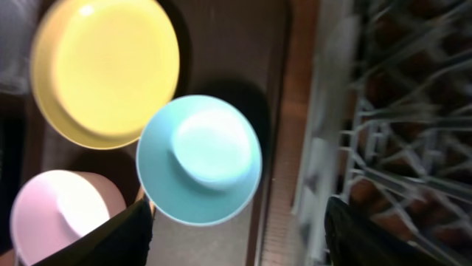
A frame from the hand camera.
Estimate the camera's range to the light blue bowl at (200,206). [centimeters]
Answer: 24.0 cm.
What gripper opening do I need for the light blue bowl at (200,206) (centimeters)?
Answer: 11.7 cm.
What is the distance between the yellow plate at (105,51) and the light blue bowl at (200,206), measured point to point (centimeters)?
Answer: 21.1 cm.
